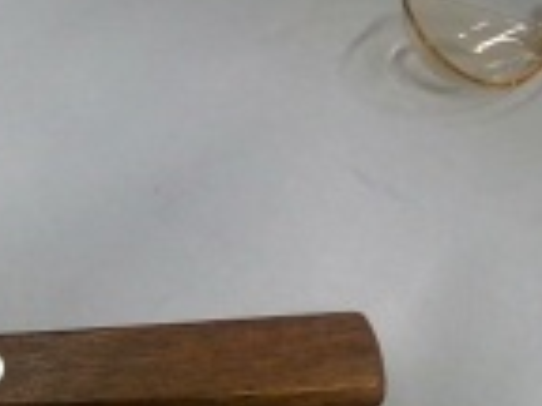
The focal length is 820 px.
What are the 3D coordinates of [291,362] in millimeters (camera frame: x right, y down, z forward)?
(3, 25, 127)

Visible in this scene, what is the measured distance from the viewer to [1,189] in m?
0.15

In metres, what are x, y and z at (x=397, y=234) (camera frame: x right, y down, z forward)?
(0.024, 0.006, 0.162)

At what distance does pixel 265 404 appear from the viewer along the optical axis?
0.12 m

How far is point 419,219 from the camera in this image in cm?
16.5

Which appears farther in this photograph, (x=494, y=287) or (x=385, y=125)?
(x=385, y=125)

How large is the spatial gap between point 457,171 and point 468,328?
3.8 centimetres

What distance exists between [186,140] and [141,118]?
11mm

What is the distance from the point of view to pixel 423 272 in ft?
0.52

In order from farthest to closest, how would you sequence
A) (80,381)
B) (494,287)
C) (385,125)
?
1. (385,125)
2. (494,287)
3. (80,381)

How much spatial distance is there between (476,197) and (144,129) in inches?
2.72

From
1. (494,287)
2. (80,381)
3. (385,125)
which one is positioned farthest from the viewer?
(385,125)

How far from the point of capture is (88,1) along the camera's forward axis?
0.615ft

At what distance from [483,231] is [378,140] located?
0.03 m

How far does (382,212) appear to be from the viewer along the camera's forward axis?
165 mm

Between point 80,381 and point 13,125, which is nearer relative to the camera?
point 80,381

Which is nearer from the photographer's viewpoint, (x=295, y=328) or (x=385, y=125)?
(x=295, y=328)

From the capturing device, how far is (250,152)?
0.17 m

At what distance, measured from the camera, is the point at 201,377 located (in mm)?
124

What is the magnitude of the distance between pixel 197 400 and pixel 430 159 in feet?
0.26

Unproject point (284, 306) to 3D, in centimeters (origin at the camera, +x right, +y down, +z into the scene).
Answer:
(0.2, 1.9, 14.7)

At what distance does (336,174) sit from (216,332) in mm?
53

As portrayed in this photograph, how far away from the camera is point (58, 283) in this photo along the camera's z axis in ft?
0.47
